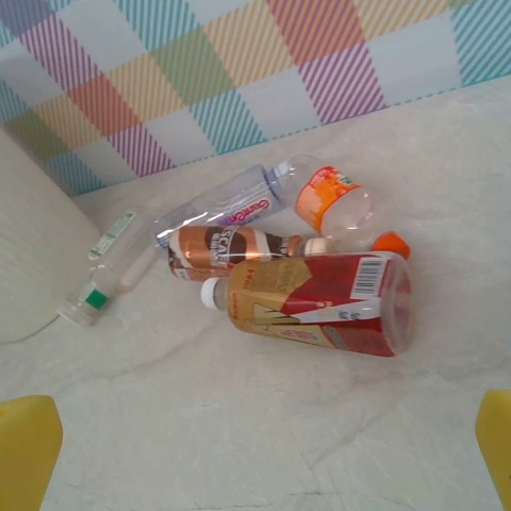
<question>Numbering the items starting from the image's right edge, which gets number 1, the orange-labelled bottle @ 334,197 or the slim pink-labelled bottle @ 233,207?</question>
<answer>the orange-labelled bottle</answer>
<question>To crop this photo so the red-labelled bottle @ 318,303 is cut out but the slim pink-labelled bottle @ 233,207 stays in, which side should be trimmed: right or left?</question>
<answer>right</answer>
<question>If a person described the orange-labelled bottle @ 334,197 as being to the left of the brown-labelled bottle @ 233,247 here, did they get it right?</question>
<answer>no</answer>
<question>If this were one lens of a stereo pair, which would show the smaller disparity between left and right images: the slim pink-labelled bottle @ 233,207 or the red-labelled bottle @ 318,303?</question>
<answer>the slim pink-labelled bottle</answer>
